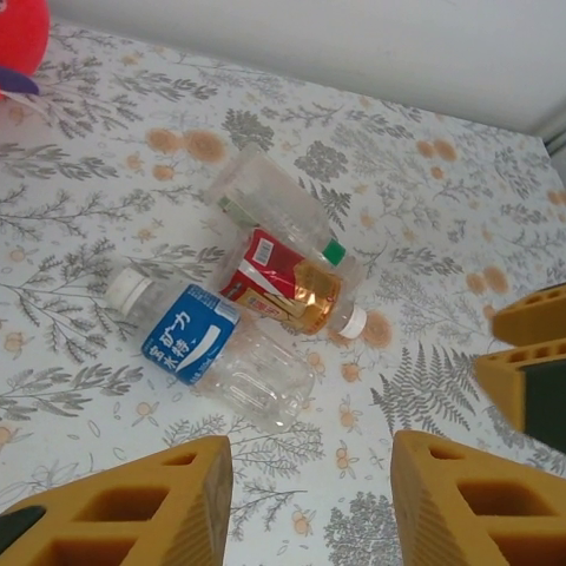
Input: State whether the blue-labelled bottle at (214, 354) appears to the right or left of the fingertips in the image.
A) right B) left
Output: B
Input: Spatially speaking, is the red-labelled bottle at (284, 283) on the right-hand side of the gripper?
A) Yes B) No
Output: B
Input: Assess: does a 0.1 m forward motion of the gripper take the fingertips past the red-labelled bottle at (284, 283)?
A) No B) Yes
Output: A
